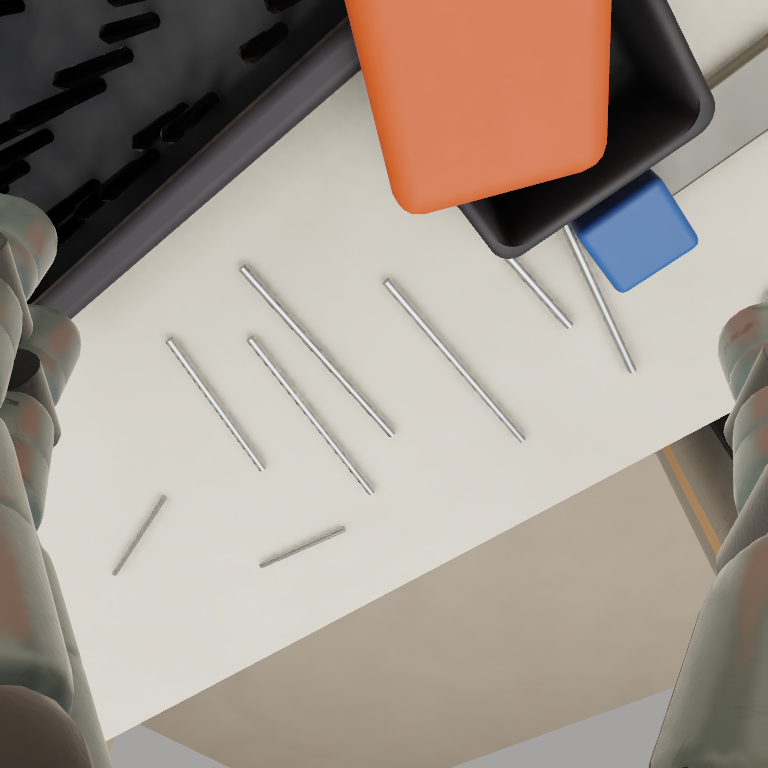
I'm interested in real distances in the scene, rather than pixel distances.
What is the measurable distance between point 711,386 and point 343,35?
1.243ft

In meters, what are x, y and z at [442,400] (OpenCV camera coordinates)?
(0.046, 0.013, 0.497)

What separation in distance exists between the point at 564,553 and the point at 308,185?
5.015 ft

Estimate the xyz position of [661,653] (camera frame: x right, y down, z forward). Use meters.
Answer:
(0.869, 0.844, 1.963)

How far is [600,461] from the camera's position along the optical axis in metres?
0.53

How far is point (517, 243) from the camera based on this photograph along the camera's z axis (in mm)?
327

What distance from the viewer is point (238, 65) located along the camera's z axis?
333 mm

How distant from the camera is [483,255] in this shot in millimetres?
425

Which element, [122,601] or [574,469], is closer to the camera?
[574,469]

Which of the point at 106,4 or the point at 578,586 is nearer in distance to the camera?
the point at 106,4

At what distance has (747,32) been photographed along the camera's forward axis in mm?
346

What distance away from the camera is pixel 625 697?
2.12m

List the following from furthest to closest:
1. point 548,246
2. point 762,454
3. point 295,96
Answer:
point 548,246
point 295,96
point 762,454

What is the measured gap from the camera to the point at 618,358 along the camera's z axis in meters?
0.47

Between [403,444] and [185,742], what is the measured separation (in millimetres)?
2402

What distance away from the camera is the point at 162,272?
17.29 inches

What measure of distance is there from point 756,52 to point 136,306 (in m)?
0.42

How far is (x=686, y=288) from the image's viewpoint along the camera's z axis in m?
0.43

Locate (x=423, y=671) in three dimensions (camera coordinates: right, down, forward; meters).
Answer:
(0.130, 0.944, 2.058)

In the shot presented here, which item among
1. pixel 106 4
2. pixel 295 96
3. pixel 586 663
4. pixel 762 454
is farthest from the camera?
pixel 586 663

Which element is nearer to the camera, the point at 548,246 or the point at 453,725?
the point at 548,246

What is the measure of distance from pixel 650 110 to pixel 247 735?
256.5 cm

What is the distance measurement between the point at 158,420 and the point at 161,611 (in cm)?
26.6
